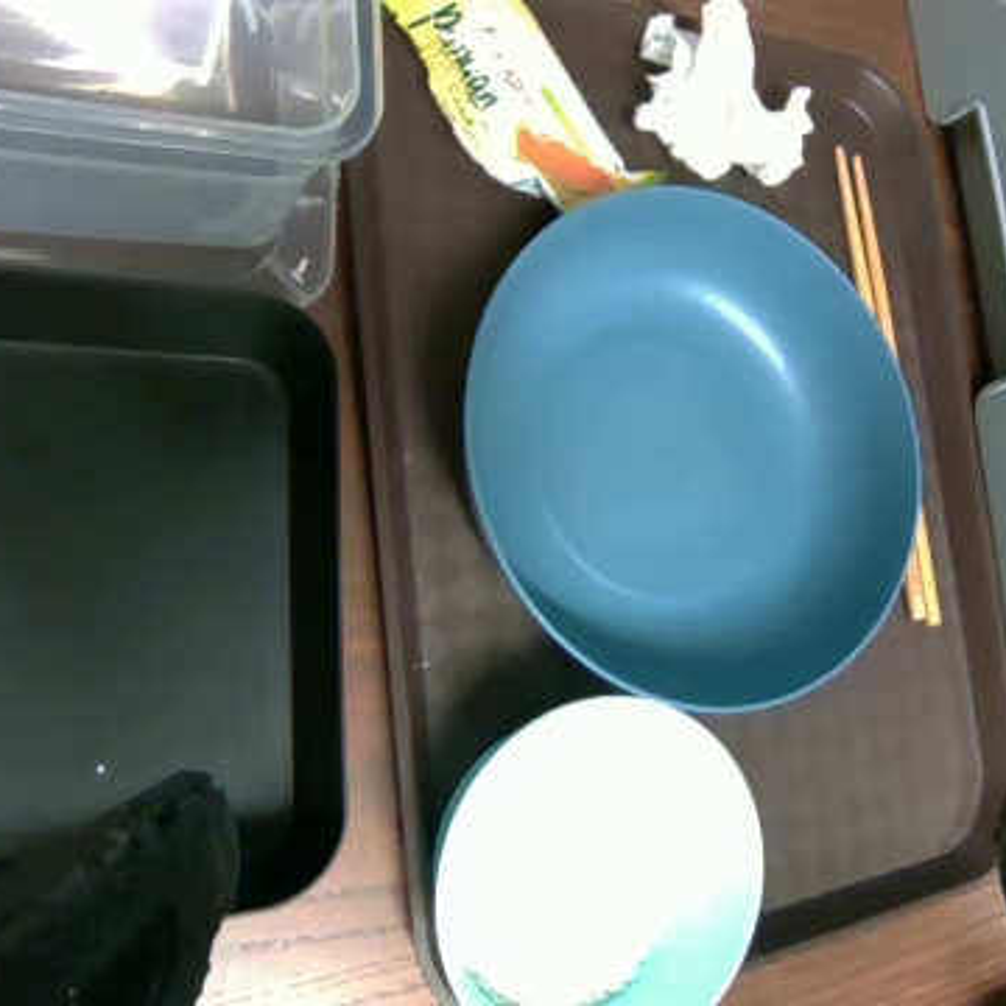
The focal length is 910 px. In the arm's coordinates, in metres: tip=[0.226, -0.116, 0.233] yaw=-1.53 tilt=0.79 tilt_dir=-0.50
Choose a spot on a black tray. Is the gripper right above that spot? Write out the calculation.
Black tray: at (29, 627)
Where the gripper would land: (281, 726)
Gap right in the image ≈ -0.075 m
Gap up in the image ≈ 0.030 m
Image right, in the arm's axes = (cos(yaw), sin(yaw)) = (cos(-1.53), sin(-1.53)) = (0.041, -0.999)
Image up, in the arm's axes = (-sin(yaw), cos(yaw)) = (0.999, 0.041)
Move = gap right × image right + gap up × image up = -0.075 × (0.041, -0.999) + 0.030 × (0.999, 0.041) = (0.027, 0.076) m
Target = tip + move = (0.226, -0.116) + (0.027, 0.076) = (0.253, -0.040) m
Length of the move = √(0.027² + 0.076²) = 0.081 m
Lined up (within 0.02 m)? 0.081 ≥ 0.02, so no
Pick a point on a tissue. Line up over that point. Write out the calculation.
Tissue: at (705, 113)
Where the gripper would land: (281, 726)
Gap right in the image ≈ 0.149 m
Gap up in the image ≈ 0.259 m
Image right, in the arm's axes = (cos(yaw), sin(yaw)) = (cos(-1.53), sin(-1.53)) = (0.041, -0.999)
Image up, in the arm's axes = (-sin(yaw), cos(yaw)) = (0.999, 0.041)
Move = gap right × image right + gap up × image up = 0.149 × (0.041, -0.999) + 0.259 × (0.999, 0.041) = (0.265, -0.138) m
Target = tip + move = (0.226, -0.116) + (0.265, -0.138) = (0.491, -0.254) m
Length of the move = √(0.265² + (-0.138)²) = 0.299 m
Already lined up (within 0.02 m)? 0.299 ≥ 0.02, so no
